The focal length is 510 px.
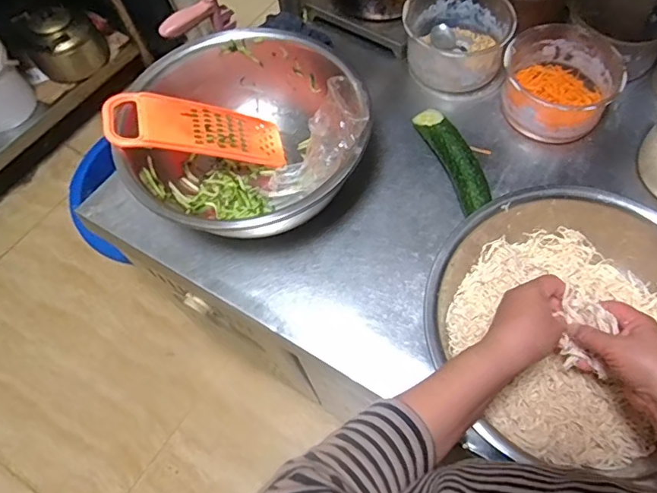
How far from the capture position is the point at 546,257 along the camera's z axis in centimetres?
64.2

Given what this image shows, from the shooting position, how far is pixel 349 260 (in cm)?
70.6

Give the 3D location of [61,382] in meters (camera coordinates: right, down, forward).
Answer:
(-0.727, 0.374, 1.516)

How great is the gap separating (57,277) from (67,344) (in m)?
0.22

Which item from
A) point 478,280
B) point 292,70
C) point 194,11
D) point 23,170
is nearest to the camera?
point 478,280

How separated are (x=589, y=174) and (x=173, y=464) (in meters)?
1.22

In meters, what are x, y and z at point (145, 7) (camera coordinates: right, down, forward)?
(-0.589, -0.780, 1.722)

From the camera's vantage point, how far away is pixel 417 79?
0.84m

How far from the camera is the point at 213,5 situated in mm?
1007

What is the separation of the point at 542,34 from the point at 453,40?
0.15 m

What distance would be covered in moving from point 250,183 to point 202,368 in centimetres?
85.5

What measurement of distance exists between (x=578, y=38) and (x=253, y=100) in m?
0.53

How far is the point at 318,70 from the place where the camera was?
0.76 m

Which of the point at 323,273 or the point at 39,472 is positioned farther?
the point at 39,472

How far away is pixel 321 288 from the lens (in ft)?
2.28

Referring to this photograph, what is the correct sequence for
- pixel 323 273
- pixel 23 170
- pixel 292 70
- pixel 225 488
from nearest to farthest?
pixel 323 273 < pixel 292 70 < pixel 225 488 < pixel 23 170

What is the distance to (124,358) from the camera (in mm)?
1525

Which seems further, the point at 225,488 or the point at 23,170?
the point at 23,170

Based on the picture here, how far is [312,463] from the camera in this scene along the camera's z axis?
1.246 ft

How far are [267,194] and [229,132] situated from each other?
105 mm

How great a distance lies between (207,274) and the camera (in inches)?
28.50

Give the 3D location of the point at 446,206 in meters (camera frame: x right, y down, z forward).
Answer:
(0.175, -0.058, 0.732)

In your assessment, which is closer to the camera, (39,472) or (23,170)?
(39,472)
